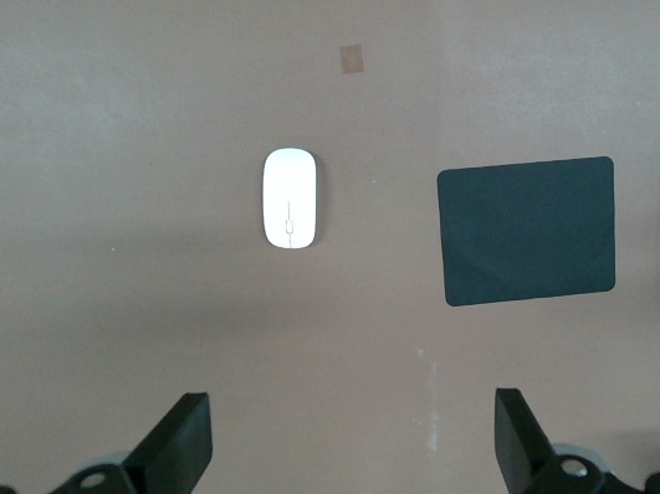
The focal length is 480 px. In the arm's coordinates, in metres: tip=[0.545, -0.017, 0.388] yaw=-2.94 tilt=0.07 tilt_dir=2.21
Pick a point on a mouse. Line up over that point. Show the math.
Mouse: at (288, 169)
Where the gripper would land: (365, 218)
Offset right in the image ≈ -0.084 m
Offset up in the image ≈ 0.058 m
Image right, in the arm's axes = (cos(yaw), sin(yaw)) = (cos(-2.94), sin(-2.94)) = (-0.980, -0.200)
Image up, in the arm's axes = (-sin(yaw), cos(yaw)) = (0.200, -0.980)
Move = offset right × image right + offset up × image up = -0.084 × (-0.980, -0.200) + 0.058 × (0.200, -0.980) = (0.094, -0.040) m
New position = tip + move = (0.545, -0.017) + (0.094, -0.040) = (0.639, -0.057) m
Distance to move = √(0.094² + (-0.040)²) = 0.102 m
Lined up before the move (within 0.02 m)? 0.102 ≥ 0.02, so no
